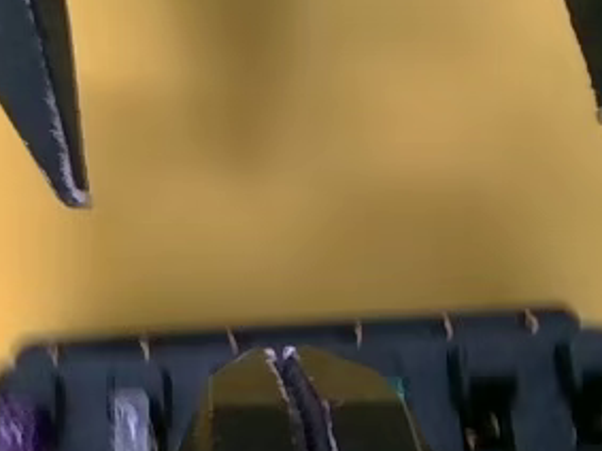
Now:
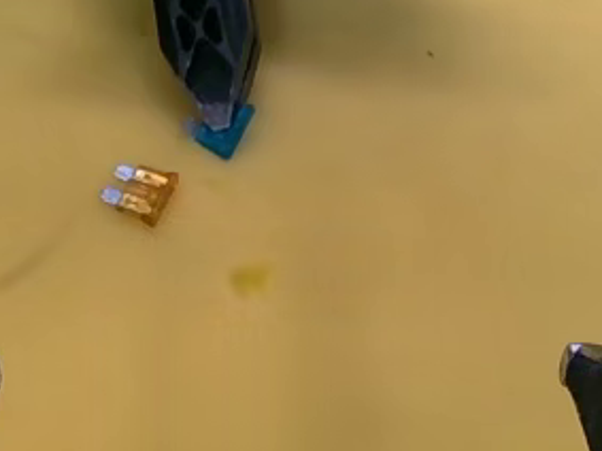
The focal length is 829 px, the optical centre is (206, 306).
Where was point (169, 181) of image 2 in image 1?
out of view
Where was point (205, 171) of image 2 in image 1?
out of view
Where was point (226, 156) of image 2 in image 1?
out of view
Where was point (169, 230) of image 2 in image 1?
out of view
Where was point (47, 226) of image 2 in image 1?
out of view
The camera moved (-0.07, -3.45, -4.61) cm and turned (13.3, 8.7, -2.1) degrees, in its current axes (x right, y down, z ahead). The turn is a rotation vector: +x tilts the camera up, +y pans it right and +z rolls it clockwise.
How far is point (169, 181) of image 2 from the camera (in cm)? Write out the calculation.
Same point in image 1: out of view, so can't triangulate
Depth ~ 24.0 cm
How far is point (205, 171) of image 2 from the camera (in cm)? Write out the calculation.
Same point in image 1: out of view, so can't triangulate
Depth ~ 24.9 cm
